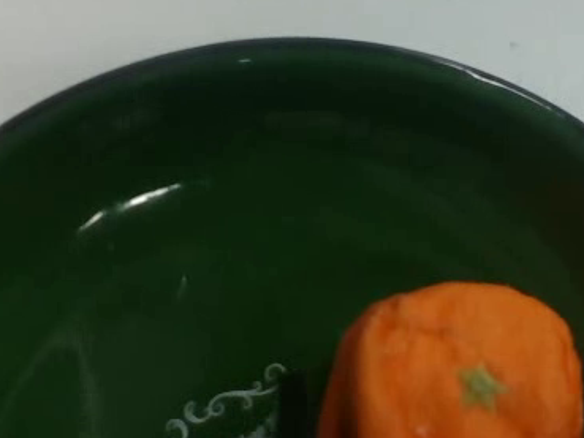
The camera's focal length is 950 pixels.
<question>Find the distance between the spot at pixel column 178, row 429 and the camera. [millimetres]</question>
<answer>From the lens, the spot at pixel column 178, row 429 is about 231 millimeters away.</answer>
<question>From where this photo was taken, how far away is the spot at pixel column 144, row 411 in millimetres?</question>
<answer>Relative to the camera, the spot at pixel column 144, row 411 sits at a depth of 233 millimeters.</answer>
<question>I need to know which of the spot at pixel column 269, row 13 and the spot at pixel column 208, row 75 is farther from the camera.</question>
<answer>Between the spot at pixel column 269, row 13 and the spot at pixel column 208, row 75, the more distant from the lens is the spot at pixel column 269, row 13.</answer>
